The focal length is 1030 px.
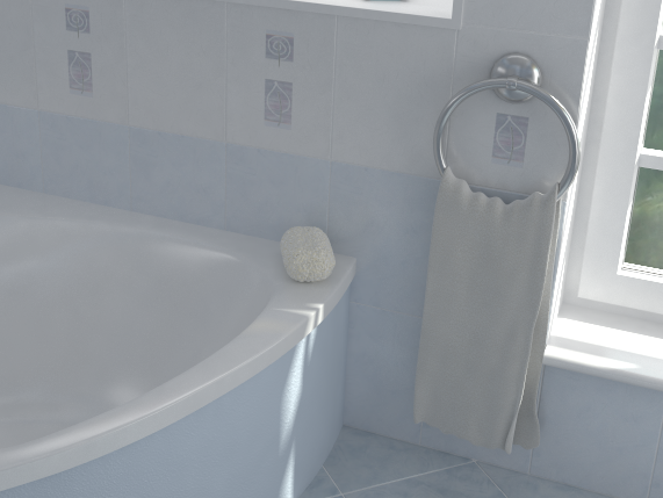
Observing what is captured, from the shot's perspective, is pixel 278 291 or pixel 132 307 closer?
pixel 278 291

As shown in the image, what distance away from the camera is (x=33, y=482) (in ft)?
5.38

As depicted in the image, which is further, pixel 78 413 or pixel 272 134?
pixel 78 413

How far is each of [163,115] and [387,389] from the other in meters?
0.82

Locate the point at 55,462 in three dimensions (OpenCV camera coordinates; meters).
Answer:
(-0.44, 0.34, 1.64)

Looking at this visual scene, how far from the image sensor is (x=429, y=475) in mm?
2347

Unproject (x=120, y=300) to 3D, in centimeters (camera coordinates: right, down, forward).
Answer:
(-50, 12, 241)

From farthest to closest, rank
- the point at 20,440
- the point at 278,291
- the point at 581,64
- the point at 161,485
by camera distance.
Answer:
the point at 20,440, the point at 278,291, the point at 581,64, the point at 161,485

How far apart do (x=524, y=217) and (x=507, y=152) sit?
138mm

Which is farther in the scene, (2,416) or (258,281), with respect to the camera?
(2,416)

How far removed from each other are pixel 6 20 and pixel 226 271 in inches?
31.6

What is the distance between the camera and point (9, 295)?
2396 mm

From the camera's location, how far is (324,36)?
2.12 metres

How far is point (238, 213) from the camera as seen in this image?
7.78 ft

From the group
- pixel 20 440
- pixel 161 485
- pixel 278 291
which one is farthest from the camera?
pixel 20 440

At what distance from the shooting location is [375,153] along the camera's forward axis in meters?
2.19

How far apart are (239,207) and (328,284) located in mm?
322

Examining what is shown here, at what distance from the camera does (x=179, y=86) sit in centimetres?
229

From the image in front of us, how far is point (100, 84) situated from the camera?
2.36 metres

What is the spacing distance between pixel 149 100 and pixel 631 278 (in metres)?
1.15

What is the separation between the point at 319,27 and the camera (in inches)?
83.3

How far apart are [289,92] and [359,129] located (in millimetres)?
173

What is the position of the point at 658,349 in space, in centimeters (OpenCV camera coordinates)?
(69, 21, 223)
